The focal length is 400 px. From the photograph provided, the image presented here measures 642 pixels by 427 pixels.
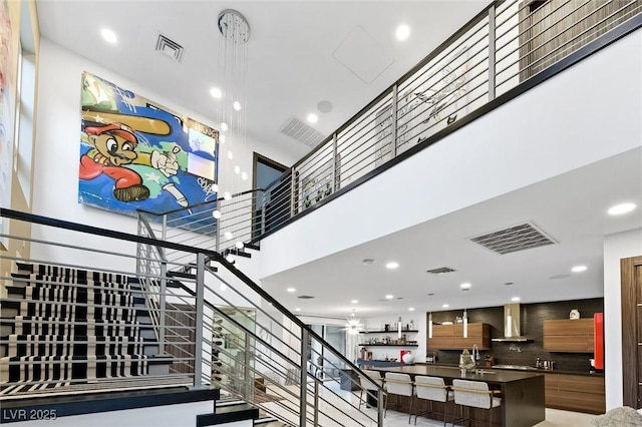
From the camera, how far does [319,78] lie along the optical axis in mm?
7359

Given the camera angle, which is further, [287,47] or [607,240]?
[287,47]

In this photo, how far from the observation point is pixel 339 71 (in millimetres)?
7180

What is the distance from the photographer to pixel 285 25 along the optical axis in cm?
605

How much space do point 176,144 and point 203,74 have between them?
1.41 metres

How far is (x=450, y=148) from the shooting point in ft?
12.3

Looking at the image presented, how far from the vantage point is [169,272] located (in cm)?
483

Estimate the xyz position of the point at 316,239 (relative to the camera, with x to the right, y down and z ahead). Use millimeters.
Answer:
(-65, 369, 5742)

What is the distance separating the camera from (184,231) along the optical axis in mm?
7320

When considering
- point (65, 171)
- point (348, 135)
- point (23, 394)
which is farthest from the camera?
point (348, 135)

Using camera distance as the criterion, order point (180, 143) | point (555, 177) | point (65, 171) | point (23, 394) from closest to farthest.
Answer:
1. point (23, 394)
2. point (555, 177)
3. point (65, 171)
4. point (180, 143)

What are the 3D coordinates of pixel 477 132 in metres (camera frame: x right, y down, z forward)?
(1.37, -0.70, 3.47)

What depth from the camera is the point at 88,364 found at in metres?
3.26

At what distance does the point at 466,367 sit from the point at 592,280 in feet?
9.88

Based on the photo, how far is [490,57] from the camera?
3617mm

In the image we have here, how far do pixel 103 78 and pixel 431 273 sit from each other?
21.4ft

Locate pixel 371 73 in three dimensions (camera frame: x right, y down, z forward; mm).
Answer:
(924, -2553, 7258)

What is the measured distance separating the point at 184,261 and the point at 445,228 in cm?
452

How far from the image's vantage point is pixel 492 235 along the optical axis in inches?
172

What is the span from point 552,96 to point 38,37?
23.0 ft

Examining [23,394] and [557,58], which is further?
[557,58]

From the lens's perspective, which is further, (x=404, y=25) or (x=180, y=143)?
(x=180, y=143)

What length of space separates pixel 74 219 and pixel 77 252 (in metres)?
0.51
